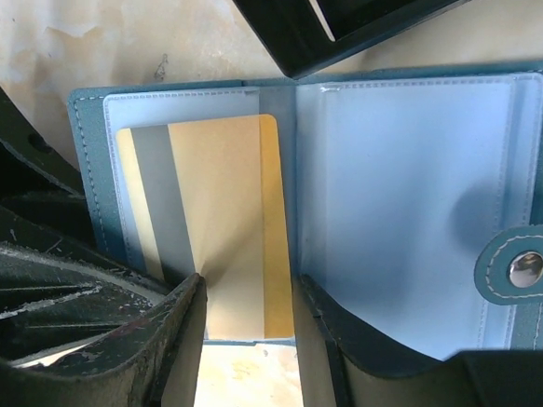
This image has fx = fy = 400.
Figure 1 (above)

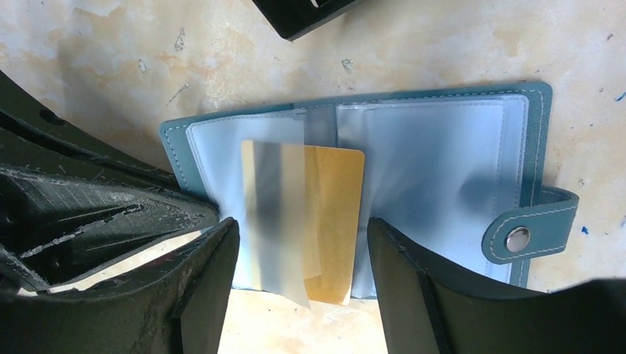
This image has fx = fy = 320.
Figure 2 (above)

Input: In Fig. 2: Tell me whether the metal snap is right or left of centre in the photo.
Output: Right.
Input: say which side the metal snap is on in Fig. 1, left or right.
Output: Right.
